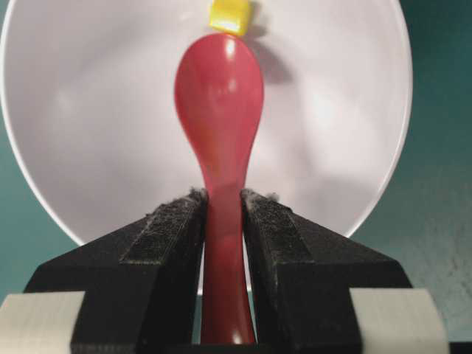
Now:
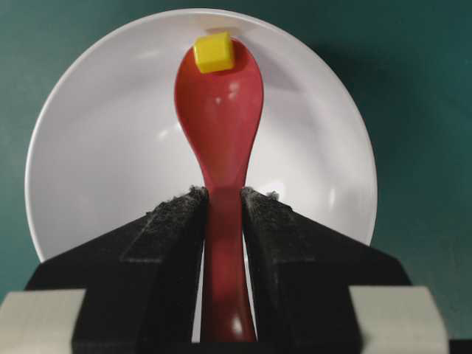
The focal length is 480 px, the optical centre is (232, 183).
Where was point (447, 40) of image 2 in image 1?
out of view
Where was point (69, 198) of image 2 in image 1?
[59, 107]
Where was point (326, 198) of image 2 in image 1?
[357, 101]
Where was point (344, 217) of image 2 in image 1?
[379, 124]
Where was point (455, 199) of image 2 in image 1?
out of view
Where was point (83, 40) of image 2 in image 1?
out of view
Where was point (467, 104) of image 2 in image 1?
out of view
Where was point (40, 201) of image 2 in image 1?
[25, 111]
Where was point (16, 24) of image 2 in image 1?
out of view
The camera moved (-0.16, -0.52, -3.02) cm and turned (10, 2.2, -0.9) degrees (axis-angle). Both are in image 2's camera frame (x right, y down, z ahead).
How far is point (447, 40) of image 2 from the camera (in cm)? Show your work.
Same point in image 1: out of view, so can't triangulate
Depth ~ 25.5 cm
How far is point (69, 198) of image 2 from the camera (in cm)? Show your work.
Same point in image 1: (59, 107)
Lens distortion: small
With the camera's turn undone = (59, 107) rotated by (-10, -2.2, 0.9) degrees = (41, 188)
Disparity in x = 41 - 69 = -28 px
Pixels from centre = 41 - 232 = -191 px
Depth = (focal length * move right - pixels from centre * move ahead) / disparity = (480 * (-0.16) - (-191) * (-3.02)) / (-28) = (-76.8 - 576.82) / (-28) = -653.62 / (-28) = 23.3 cm
